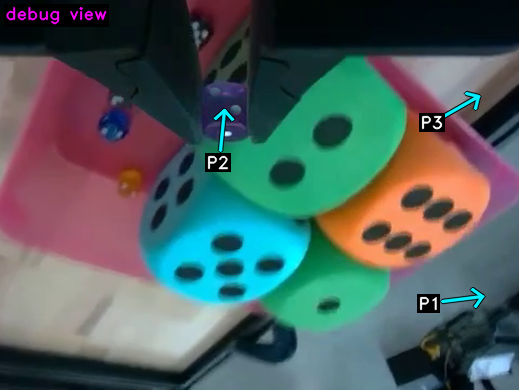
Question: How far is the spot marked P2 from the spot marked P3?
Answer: That's roughly 0.22 m.

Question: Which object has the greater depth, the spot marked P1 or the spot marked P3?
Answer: The spot marked P1 is further.

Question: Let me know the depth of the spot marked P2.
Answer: 0.10 m.

